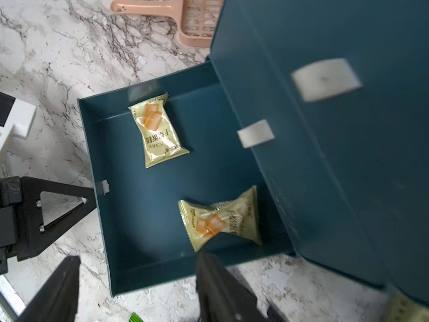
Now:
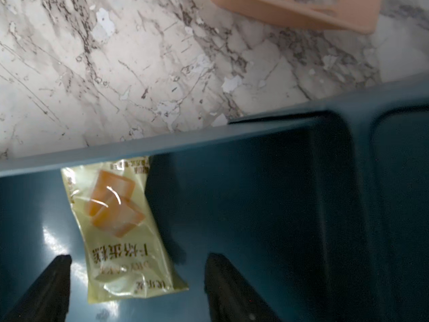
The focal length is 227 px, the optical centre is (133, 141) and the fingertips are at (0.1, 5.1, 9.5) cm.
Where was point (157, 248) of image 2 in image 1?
[170, 129]
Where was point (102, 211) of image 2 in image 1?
[148, 120]
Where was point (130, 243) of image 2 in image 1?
[160, 131]
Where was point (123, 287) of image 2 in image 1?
[160, 152]
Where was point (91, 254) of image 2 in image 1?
[145, 141]
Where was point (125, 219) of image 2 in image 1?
[157, 119]
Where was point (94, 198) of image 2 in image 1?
[144, 116]
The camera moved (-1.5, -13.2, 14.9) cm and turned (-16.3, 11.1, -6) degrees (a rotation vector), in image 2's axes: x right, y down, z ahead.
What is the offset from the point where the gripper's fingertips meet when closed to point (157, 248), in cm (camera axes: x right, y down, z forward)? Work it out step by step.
In image 1: (170, 129)
Lens distortion: small
Corrected for the turn = (170, 129) rotated by (16.3, -11.1, 6) degrees = (131, 64)
Disparity in y = 64 - 248 = -184 px
Pixels from centre = 64 - 141 = -77 px
Depth = (focal length * move down - pixels from centre * move ahead) / disparity = (227 * (-13.2) - (-77) * 14.9) / (-184) = (-2996.4 - (-1147.3)) / (-184) = -1849.1 / (-184) = 10.0 cm
Right of the camera ~ 1.1 cm
Down from the camera ~ 4.5 cm
Offset = (right, down, depth) - fingertips = (1.1, 4.5, 10.0) - (0.1, 5.1, 9.5) = (1.0, -0.6, 0.5) cm
Between the fingers? maybe
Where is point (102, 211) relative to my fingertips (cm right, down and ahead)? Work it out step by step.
In image 1: (148, 120)
Lens distortion: small
Corrected for the turn = (148, 120) rotated by (16.3, -11.1, 6) degrees = (109, 50)
Disparity in y = 50 - 211 = -161 px
Pixels from centre = 50 - 141 = -91 px
Depth = (focal length * move down - pixels from centre * move ahead) / disparity = (227 * (-13.2) - (-91) * 14.9) / (-161) = (-2996.4 - (-1355.9)) / (-161) = -1640.5 / (-161) = 10.2 cm
Right of the camera ~ -1.4 cm
Down from the camera ~ 2.9 cm
Offset = (right, down, depth) - fingertips = (-1.4, 2.9, 10.2) - (0.1, 5.1, 9.5) = (-1.5, -2.2, 0.7) cm
Between the fingers? no
